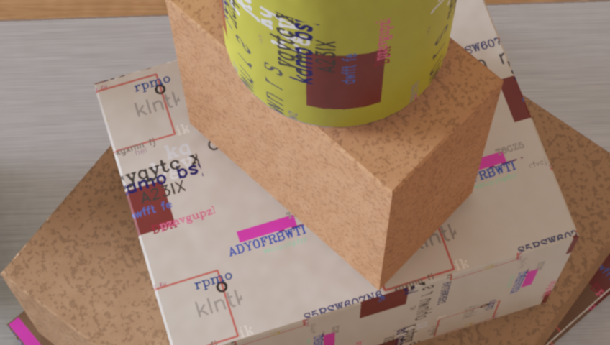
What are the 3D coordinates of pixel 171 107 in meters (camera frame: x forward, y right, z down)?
(0.554, -0.048, -0.023)

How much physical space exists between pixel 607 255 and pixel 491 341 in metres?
0.126

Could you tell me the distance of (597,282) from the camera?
2.352 ft

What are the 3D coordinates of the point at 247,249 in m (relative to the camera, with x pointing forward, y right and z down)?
(0.535, -0.020, 0.027)

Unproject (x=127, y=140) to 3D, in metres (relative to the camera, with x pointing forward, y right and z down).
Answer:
(0.549, -0.063, -0.011)

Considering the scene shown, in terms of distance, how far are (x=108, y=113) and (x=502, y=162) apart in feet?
0.461

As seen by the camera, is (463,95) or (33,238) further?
(33,238)

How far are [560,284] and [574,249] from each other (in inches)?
0.63

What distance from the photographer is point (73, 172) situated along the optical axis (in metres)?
0.764

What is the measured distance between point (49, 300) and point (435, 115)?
23.0 centimetres

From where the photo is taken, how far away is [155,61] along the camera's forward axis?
2.575 ft

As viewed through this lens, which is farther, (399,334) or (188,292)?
(399,334)

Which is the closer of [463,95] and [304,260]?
[463,95]

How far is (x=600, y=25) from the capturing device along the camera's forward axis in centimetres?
79.1

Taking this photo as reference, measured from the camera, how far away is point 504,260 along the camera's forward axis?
0.534 m

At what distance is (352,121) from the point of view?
0.436 m

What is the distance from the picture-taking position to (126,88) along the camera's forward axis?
1.825 feet

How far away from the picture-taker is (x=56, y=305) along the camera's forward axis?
616 mm

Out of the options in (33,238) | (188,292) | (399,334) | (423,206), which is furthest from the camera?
(33,238)

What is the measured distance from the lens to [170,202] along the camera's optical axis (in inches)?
21.30

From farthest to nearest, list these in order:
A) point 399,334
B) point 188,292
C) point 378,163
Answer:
1. point 399,334
2. point 188,292
3. point 378,163

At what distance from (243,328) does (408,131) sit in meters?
0.115

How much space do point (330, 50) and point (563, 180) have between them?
0.864ft
